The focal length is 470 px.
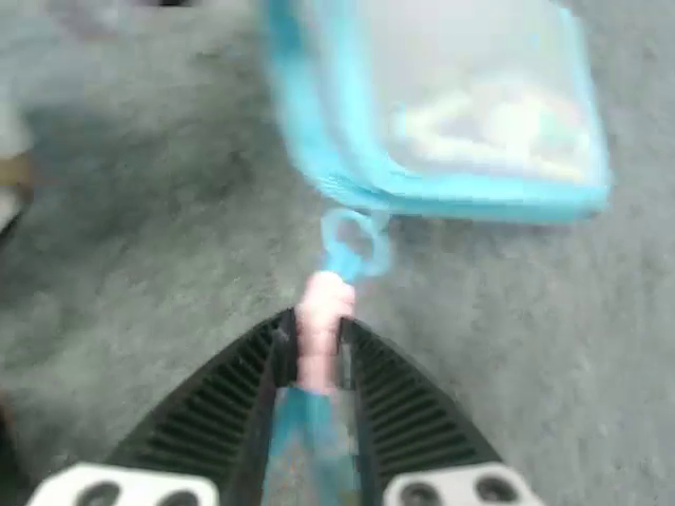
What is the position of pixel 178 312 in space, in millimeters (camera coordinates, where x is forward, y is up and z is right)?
(243, -30, -86)

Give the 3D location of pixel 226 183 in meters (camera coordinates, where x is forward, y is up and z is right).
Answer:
(0.254, 0.037, -0.065)

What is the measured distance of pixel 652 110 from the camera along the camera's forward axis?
331 mm

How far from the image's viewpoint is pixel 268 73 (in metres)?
0.264

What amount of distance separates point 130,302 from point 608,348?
287 millimetres

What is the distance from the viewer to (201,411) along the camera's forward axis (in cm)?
9.3

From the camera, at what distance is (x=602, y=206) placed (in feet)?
1.034

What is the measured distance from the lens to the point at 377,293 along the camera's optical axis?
0.271 m

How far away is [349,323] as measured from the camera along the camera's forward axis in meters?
0.135

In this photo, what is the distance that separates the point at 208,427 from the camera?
0.294ft

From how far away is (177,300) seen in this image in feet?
0.800

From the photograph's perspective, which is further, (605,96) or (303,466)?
(605,96)

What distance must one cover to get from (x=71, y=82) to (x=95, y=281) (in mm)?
101

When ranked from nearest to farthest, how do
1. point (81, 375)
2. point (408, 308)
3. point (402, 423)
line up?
point (402, 423) < point (81, 375) < point (408, 308)

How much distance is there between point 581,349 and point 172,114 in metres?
0.280

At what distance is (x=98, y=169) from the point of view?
240 mm

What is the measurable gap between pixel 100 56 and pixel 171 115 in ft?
0.147

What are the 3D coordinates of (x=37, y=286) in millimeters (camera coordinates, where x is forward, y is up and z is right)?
(229, -16, -149)

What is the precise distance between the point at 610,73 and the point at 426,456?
13.08 inches

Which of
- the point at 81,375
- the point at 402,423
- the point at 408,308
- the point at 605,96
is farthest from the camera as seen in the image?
the point at 605,96

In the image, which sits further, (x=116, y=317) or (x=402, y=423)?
(x=116, y=317)

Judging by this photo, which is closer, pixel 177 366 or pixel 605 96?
pixel 177 366

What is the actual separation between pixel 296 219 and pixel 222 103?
7.4 cm
